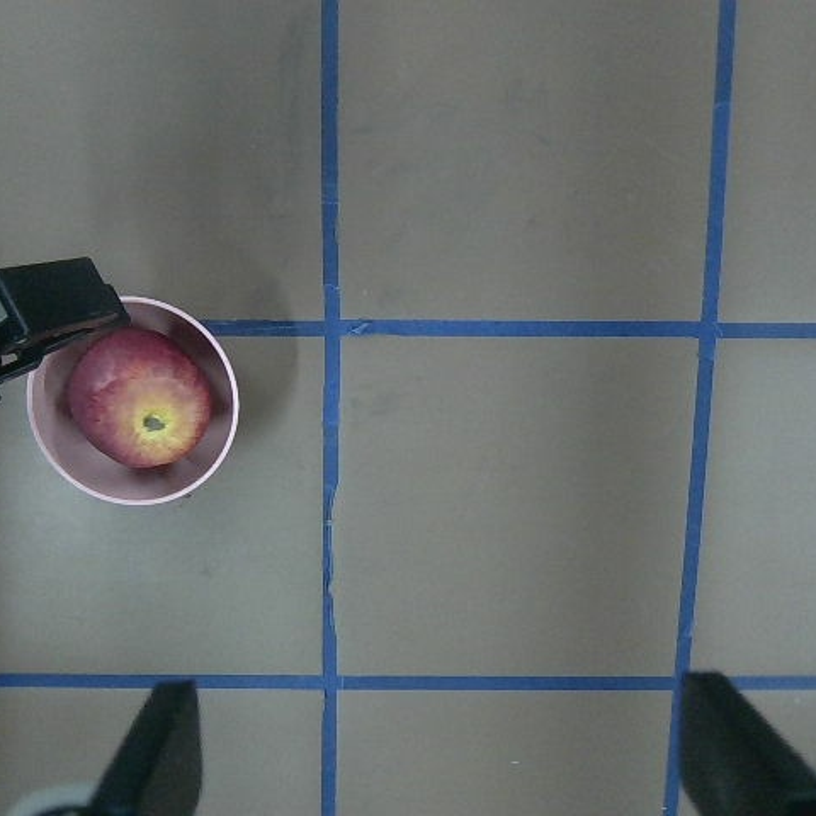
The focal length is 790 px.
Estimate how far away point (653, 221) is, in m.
0.487
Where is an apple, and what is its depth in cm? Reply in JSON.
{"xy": [136, 391], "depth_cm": 44.5}
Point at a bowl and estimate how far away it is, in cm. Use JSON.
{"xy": [118, 483], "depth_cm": 47.3}
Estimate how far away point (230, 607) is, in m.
0.528
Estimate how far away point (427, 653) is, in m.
0.534
